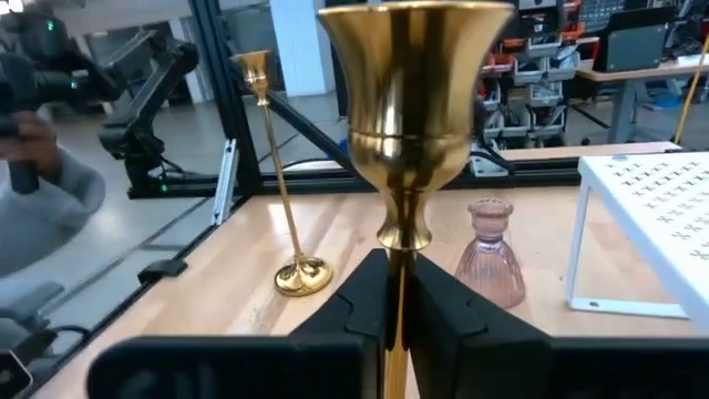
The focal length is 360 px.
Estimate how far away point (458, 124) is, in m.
0.079
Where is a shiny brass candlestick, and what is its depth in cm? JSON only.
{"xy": [304, 276], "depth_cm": 39.0}
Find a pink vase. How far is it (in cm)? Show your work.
Pixel: (489, 272)
Edges: (460, 259), (512, 251)
Apparent size = sqrt((512 - 460)^2 + (259 - 251)^2) = 53 px
Real size ≈ 4.7 cm
Depth = focal length * real size / apparent size = 360 * 4.7 / 53 = 31.9 cm
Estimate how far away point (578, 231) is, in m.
0.286
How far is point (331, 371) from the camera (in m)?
0.035
